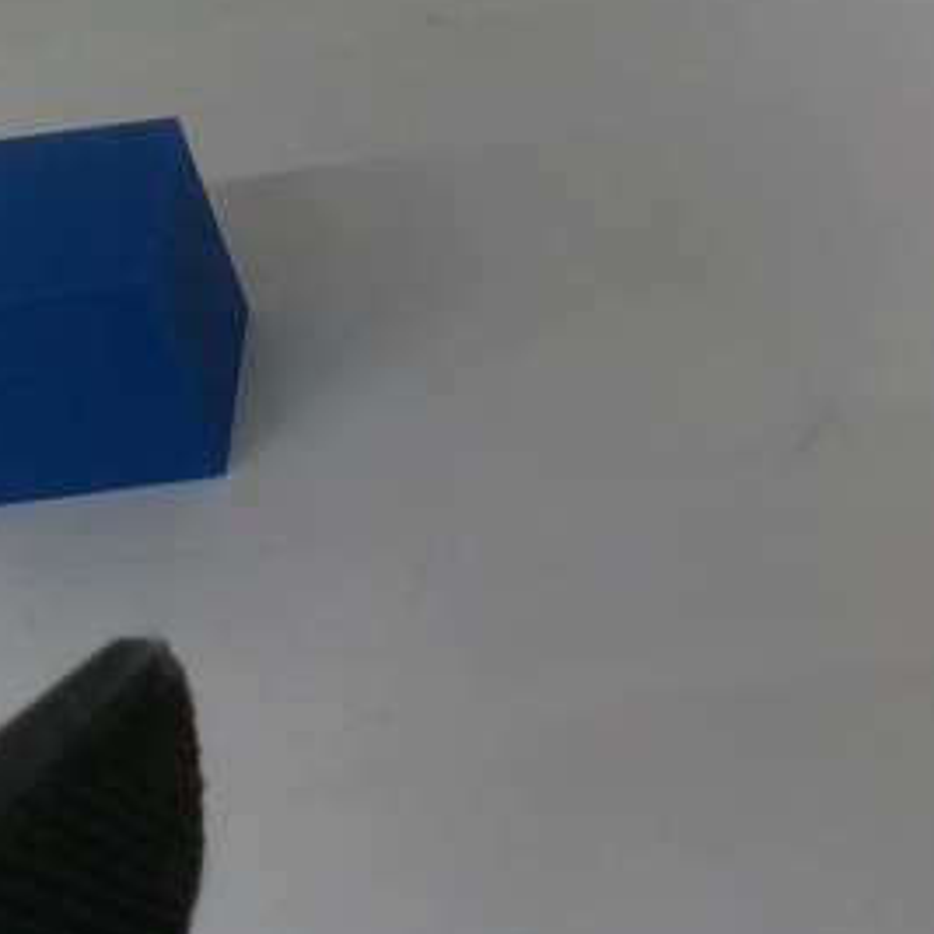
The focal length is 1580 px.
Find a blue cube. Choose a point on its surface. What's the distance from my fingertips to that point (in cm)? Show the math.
Where the fingertips would meet: pixel (683, 743), depth: about 11.9 cm
Blue cube: pixel (57, 309), depth: about 27.5 cm
Ahead = object depth - fingertip depth = 27.5 - 11.9 = 15.6 cm
Right of the fingertips: about -10.0 cm
Down from the fingertips: about -3.4 cm
Total distance = sqrt(ahead^2 + right^2 + down^2) = sqrt(15.6^2 + (-10.0)^2 + (-3.4)^2) = 18.8 cm
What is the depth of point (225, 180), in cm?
38.2
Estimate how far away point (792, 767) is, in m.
0.250
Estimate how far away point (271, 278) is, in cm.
35.2
